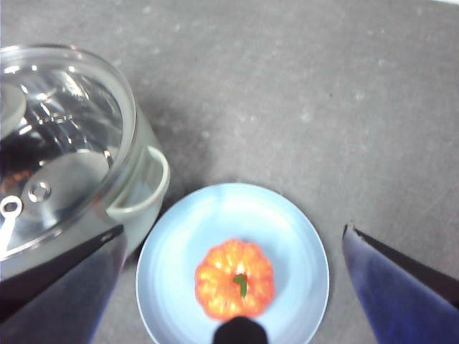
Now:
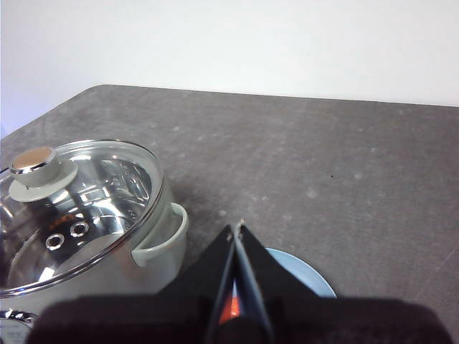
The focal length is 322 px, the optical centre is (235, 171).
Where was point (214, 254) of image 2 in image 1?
on the gripper
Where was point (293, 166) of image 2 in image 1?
[288, 78]
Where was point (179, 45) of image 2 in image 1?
out of view
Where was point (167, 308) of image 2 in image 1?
on the gripper
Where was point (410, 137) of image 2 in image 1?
[424, 49]
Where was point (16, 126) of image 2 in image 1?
out of view
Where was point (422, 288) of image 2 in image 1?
[405, 232]
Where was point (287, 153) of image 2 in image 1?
[282, 59]
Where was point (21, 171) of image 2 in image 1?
out of view
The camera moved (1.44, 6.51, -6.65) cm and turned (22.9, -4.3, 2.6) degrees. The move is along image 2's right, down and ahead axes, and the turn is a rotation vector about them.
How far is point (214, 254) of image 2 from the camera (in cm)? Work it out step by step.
Match in image 1: it moves with the camera, so can't triangulate
Depth by eye ≈ 10.1 cm
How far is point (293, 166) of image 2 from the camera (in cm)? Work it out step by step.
Match in image 1: (288, 78)
Lens distortion: small
Corrected for the turn = (288, 78) rotated by (-22.9, 4.3, -2.6) degrees = (310, 206)
Shift in y = 206 - 166 = 40 px
Pixels from centre = 206 - 171 = 35 px
Depth = (focal length × move down - pixels from centre × move ahead) / shift = (322 × 6.51 - 35 × (-6.65)) / 40 = (2096.22 - (-232.75)) / 40 = 2328.97 / 40 = 58.2 cm
